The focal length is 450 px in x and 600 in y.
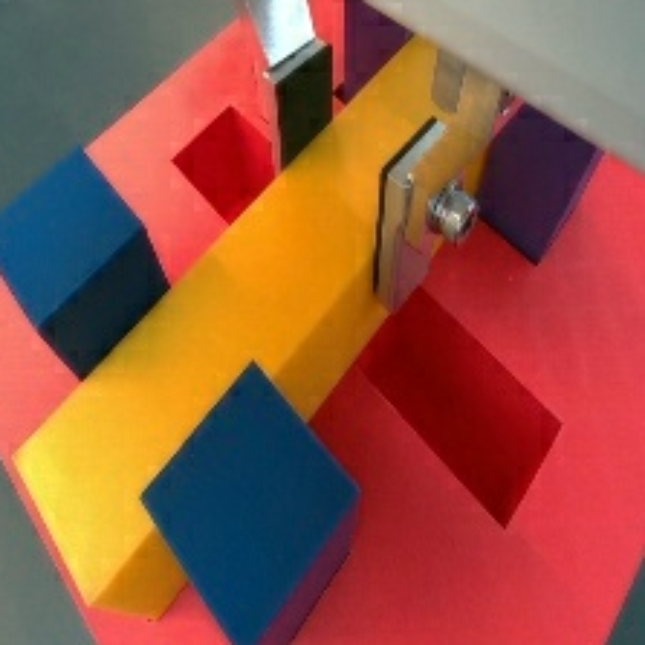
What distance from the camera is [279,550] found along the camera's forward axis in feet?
0.267

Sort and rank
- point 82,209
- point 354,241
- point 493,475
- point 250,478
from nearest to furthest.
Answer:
point 250,478 → point 82,209 → point 354,241 → point 493,475

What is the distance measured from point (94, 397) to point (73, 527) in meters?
0.026

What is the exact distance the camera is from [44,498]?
115 mm

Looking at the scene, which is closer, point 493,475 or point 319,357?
point 319,357

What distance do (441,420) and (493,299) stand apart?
1.92 inches

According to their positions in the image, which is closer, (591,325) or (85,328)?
(85,328)

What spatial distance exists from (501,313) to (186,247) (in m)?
0.119

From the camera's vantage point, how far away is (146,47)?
0.301 meters

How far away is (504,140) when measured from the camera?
149 mm

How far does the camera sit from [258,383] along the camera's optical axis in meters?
0.093

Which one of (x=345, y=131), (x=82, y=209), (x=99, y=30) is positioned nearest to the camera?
(x=82, y=209)

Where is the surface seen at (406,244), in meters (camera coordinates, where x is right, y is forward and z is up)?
(0.024, 0.132, 0.017)

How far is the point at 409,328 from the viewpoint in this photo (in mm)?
186

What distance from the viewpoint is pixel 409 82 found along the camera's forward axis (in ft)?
0.554

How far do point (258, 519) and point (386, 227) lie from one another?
7.3 centimetres

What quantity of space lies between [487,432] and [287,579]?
12.5 centimetres

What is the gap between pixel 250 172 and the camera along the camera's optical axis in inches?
8.85

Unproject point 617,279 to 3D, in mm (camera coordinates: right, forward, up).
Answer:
(108, 164, 12)

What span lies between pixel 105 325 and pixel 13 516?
12.0cm

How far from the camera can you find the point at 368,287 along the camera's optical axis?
0.149 meters

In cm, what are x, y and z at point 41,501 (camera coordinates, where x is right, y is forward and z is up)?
(-7.2, 11.4, -3.4)
